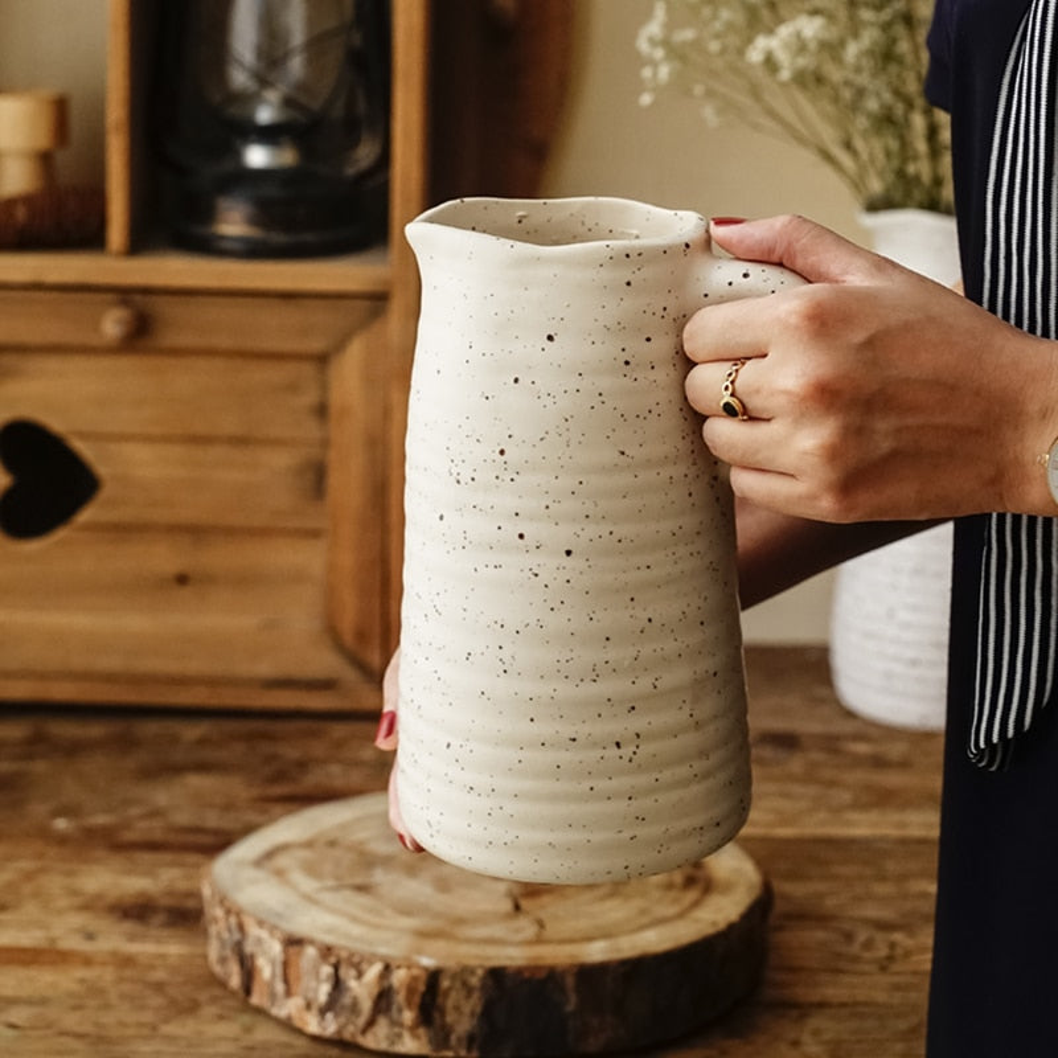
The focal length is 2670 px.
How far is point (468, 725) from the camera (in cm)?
90.3
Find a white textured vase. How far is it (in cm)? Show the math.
Position in the image: (566, 548)
Opposite edges: (561, 204), (577, 881)
Apparent size = √((577 - 561)² + (881 - 204)²) = 677 px
Actual size ≈ 22.5 cm
Depth = focal length × actual size / apparent size = 2670 × 22.5 / 677 = 88.7 cm
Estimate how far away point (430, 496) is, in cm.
89.2
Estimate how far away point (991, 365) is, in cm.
88.1
